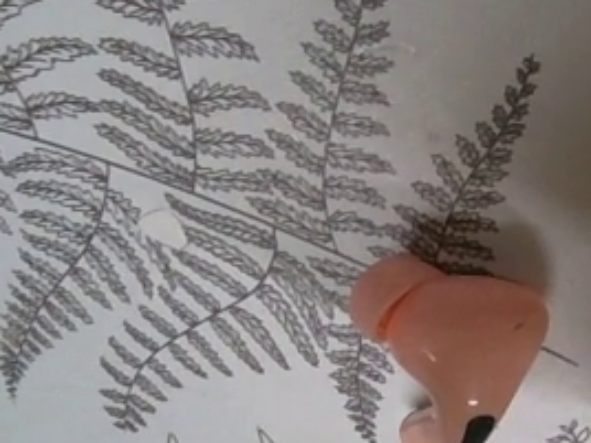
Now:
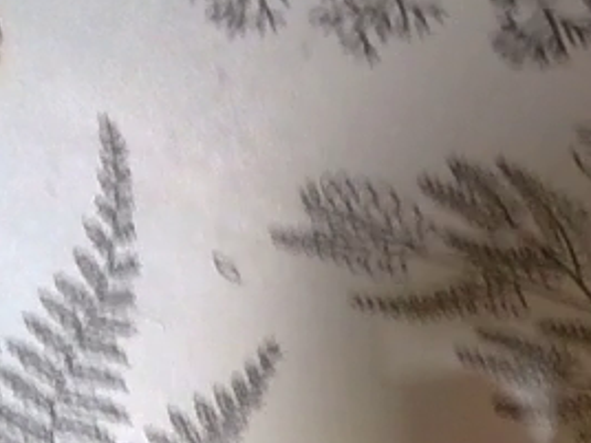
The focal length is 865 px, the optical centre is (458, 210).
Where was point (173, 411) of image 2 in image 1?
[433, 151]
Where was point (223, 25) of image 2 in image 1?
out of view
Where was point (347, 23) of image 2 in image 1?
out of view
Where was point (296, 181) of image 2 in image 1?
out of view
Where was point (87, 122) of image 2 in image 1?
out of view
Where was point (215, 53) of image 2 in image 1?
out of view
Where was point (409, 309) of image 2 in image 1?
out of view
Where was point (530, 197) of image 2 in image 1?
out of view
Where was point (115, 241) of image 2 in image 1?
out of view
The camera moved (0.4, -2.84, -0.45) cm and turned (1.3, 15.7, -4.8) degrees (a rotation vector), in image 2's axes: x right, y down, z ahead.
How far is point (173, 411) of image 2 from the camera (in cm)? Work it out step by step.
Same point in image 1: (433, 151)
Lens distortion: small
Without the rotation = (433, 151) rotated by (-1.3, -15.7, 4.8) degrees = (193, 156)
Parallax in y = 156 - 411 = -255 px
Pixels from centre = 156 - 210 = -54 px
Depth = (focal length * move down - pixels from centre * move ahead) / parallax = (865 * (-2.84) - (-54) * (-0.45)) / (-255) = (-2456.6 - 24.3) / (-255) = -2480.9 / (-255) = 9.7 cm
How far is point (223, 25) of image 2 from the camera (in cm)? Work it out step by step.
Same point in image 1: out of view, so can't triangulate
Depth: about 7.8 cm
